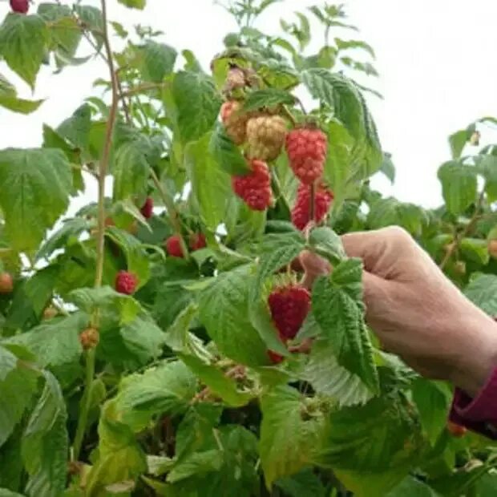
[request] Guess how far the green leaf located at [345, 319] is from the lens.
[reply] I'd estimate 0.876 m.
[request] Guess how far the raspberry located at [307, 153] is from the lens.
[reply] I'd estimate 0.889 m.
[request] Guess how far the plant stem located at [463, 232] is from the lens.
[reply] I'd estimate 1.402 m.
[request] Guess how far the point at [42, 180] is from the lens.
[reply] I'd estimate 1.083 m.
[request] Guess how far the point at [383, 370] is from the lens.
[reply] I'd estimate 1.025 m.
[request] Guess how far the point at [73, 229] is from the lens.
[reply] I'd estimate 1.207 m.
